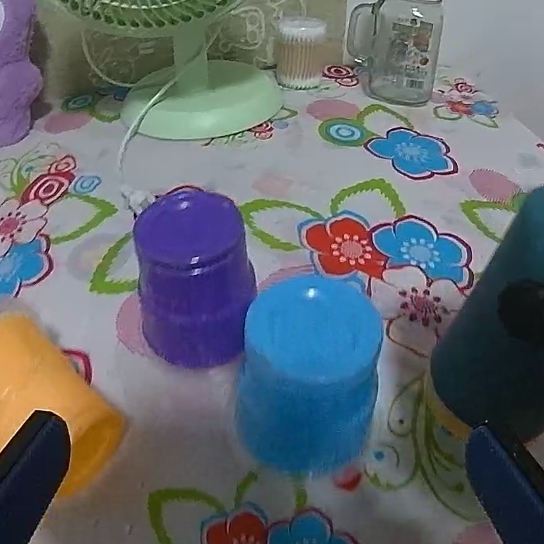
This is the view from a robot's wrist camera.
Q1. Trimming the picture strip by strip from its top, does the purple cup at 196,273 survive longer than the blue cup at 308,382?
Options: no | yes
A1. no

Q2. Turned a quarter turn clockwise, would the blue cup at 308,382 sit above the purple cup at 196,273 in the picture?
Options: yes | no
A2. no

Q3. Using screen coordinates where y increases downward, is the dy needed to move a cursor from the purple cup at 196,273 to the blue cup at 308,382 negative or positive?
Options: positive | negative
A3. positive

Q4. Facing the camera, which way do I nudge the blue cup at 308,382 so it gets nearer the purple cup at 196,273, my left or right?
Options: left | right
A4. right

